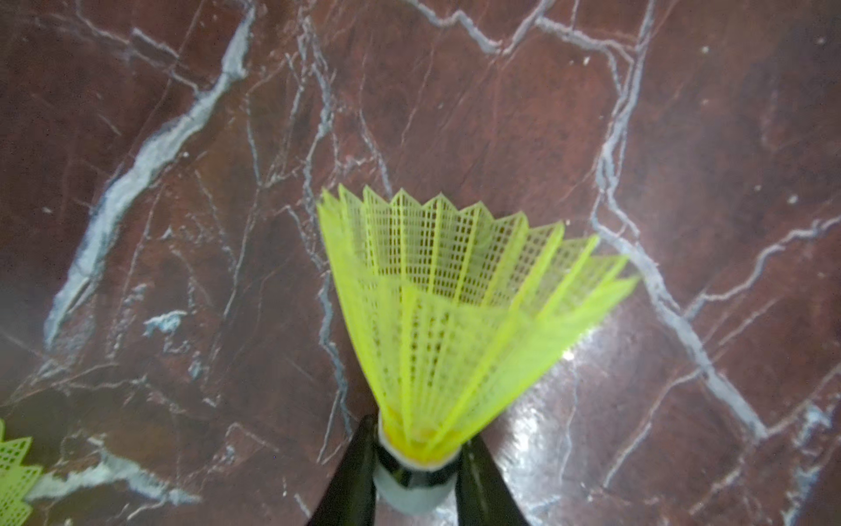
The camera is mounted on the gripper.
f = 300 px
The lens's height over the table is 9.8 cm.
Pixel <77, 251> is 0.0 cm above the table.
